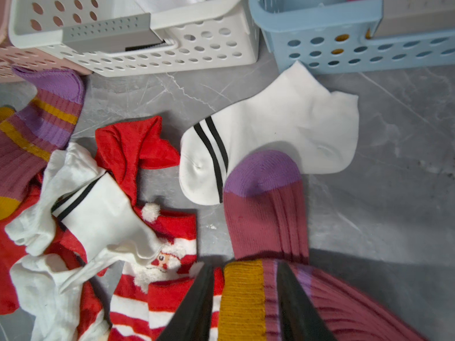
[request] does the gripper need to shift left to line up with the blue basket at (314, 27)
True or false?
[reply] false
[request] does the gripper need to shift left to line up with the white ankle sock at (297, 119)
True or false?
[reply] false
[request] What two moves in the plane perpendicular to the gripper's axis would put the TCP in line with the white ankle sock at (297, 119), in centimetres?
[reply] right 5.0 / up 4.3
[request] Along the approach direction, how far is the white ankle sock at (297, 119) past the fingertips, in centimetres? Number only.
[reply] 11.1
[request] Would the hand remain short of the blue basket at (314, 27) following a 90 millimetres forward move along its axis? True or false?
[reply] false
